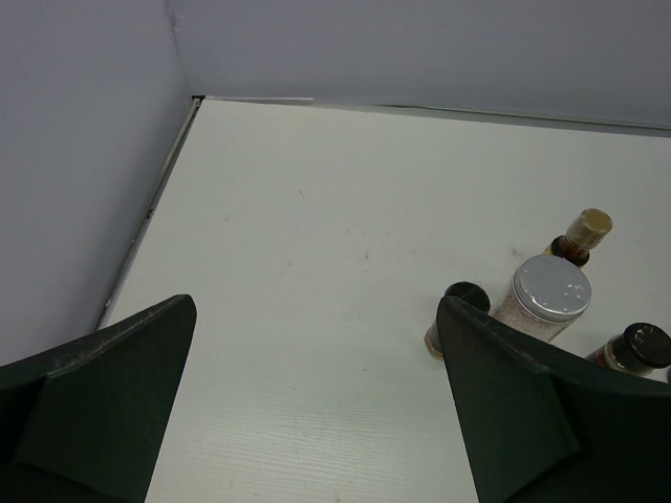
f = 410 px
I need to move sideways to line up with the grey-lidded jar at (548, 296), and the move is 17.3 cm right.
From the viewpoint of this photo, the grey-lidded jar at (548, 296) is 31.2 cm away.
